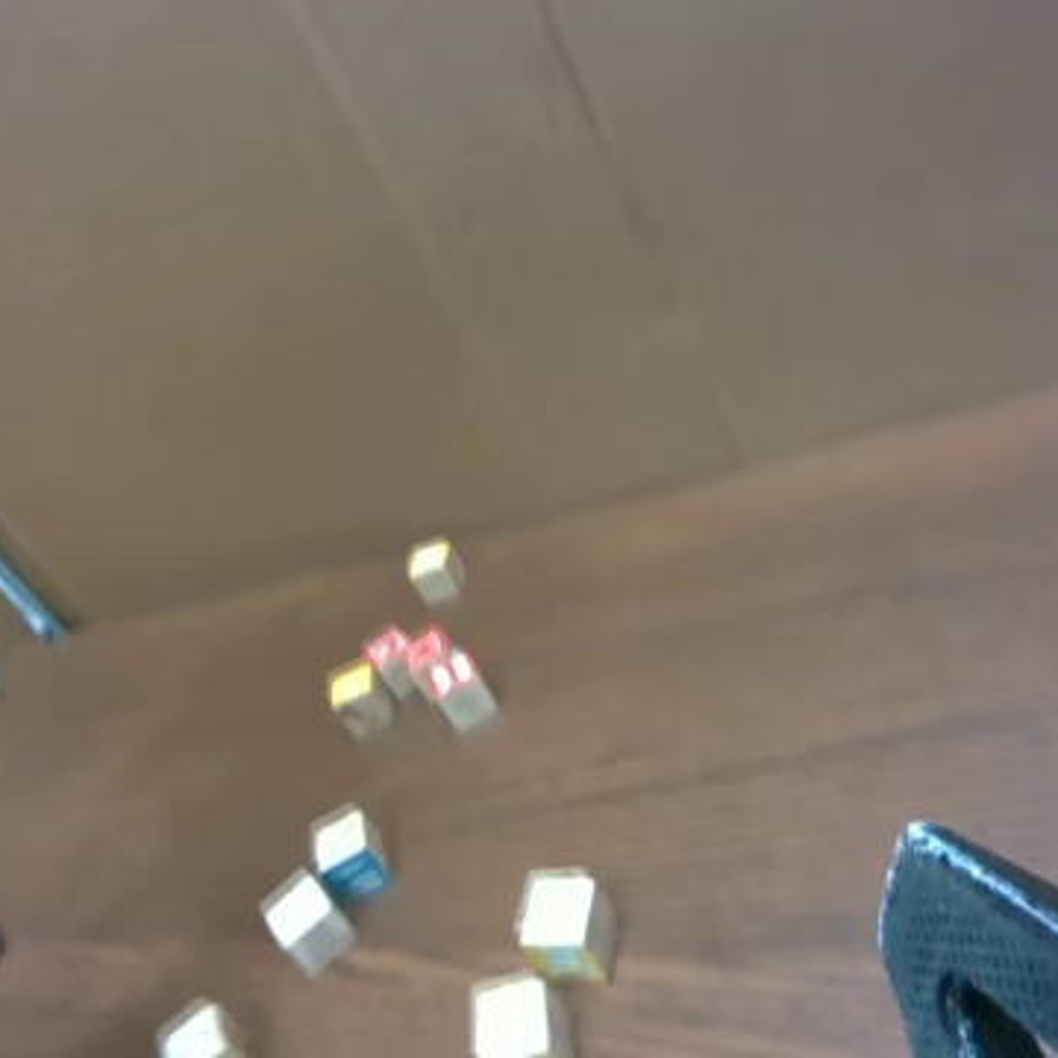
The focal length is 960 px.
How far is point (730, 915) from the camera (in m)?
0.399
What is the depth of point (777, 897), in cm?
39.6
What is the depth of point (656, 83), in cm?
54.1
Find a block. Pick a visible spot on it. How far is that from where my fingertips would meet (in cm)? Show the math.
Where the fingertips would meet: pixel (418, 875), depth ≈ 9.5 cm
Block: pixel (562, 924), depth ≈ 40.2 cm
Ahead = object depth − fingertip depth = 40.2 − 9.5 = 30.7 cm
Right of the fingertips ≈ 6.0 cm
Down from the fingertips ≈ 13.4 cm
Total distance = √(ahead² + right² + down²) = √(30.7² + 6.0² + 13.4²) = 34.0 cm
